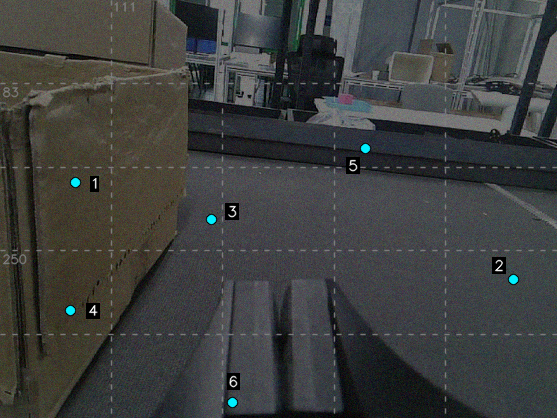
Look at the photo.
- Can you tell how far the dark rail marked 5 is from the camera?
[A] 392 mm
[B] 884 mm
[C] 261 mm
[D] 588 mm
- B
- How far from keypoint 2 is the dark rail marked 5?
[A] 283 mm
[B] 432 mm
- B
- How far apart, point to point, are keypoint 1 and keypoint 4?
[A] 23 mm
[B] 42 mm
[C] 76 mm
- C
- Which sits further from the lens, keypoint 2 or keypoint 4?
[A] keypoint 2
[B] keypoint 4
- A
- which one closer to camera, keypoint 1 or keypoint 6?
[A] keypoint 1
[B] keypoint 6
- B
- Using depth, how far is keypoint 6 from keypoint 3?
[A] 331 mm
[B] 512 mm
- B
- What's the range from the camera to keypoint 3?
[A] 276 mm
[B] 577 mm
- B
